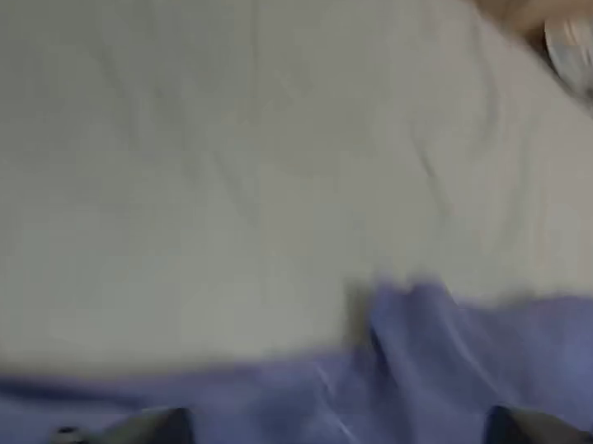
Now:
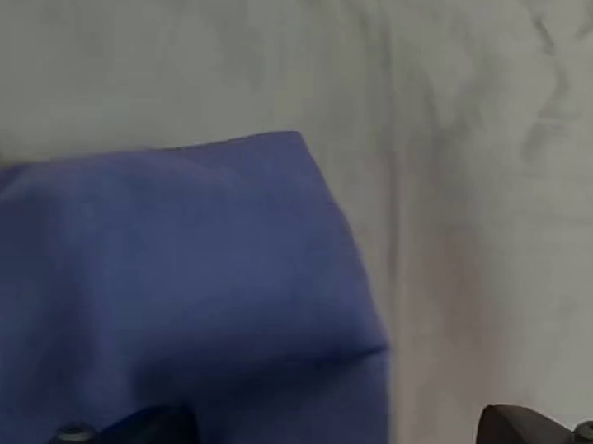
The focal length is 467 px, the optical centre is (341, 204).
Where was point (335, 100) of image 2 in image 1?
[203, 277]
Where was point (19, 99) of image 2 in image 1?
out of view
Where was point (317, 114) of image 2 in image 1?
[187, 293]
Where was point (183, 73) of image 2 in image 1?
[71, 265]
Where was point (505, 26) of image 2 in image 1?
[385, 168]
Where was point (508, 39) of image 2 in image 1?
[386, 181]
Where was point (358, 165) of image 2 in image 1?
[223, 337]
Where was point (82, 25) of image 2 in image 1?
out of view
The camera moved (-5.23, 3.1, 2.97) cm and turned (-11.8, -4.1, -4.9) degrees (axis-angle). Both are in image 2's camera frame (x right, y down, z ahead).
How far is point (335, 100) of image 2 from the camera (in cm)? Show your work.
Match in image 1: (203, 277)
Lens distortion: small
With the camera's turn undone = (203, 277) rotated by (11.8, 4.1, 4.9) degrees = (238, 170)
Disparity in x = 238 - 335 = -97 px
Pixels from centre = 238 - 341 = -103 px
Depth = (focal length * move right - pixels from centre * move ahead) / disparity = (467 * (-5.23) - (-103) * 2.97) / (-97) = (-2442.41 - (-305.91)) / (-97) = -2136.5 / (-97) = 22.0 cm
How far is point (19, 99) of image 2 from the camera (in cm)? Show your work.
Match in image 1: out of view, so can't triangulate
Depth by eye ~ 15.5 cm
